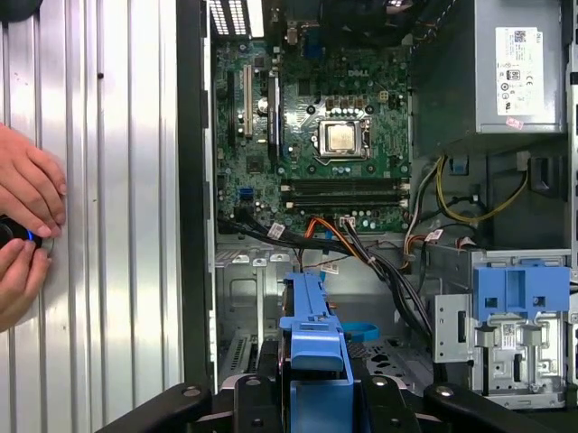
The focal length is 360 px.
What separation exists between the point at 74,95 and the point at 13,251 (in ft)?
0.692

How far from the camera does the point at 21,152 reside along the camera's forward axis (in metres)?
0.434

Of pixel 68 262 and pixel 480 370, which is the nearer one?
pixel 480 370

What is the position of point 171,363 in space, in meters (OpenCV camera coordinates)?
(-0.154, 0.187, 0.470)

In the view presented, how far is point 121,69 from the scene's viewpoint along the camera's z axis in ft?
1.525

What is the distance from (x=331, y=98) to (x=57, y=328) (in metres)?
0.466

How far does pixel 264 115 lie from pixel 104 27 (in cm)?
24.4

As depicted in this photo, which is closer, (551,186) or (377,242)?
(551,186)

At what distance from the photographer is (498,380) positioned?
1.049 feet

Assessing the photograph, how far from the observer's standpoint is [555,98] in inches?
12.41

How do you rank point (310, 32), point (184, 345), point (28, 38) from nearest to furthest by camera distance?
point (184, 345), point (310, 32), point (28, 38)

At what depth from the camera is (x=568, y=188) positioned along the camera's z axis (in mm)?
313

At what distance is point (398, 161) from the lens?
1.499ft

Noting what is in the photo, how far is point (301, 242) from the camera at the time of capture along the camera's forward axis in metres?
0.390

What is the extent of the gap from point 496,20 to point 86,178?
19.27 inches

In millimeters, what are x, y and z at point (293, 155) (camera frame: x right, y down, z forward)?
(8, -84, 453)

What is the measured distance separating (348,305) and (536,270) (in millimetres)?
228

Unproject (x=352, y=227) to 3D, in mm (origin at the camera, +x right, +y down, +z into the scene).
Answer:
(77, 7, 422)

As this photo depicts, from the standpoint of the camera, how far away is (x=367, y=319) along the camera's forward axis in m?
0.479

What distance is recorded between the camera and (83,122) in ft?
1.528

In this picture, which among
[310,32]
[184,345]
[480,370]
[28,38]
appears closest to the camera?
[184,345]

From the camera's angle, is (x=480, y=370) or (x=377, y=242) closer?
(x=480, y=370)

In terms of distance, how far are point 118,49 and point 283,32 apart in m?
0.218
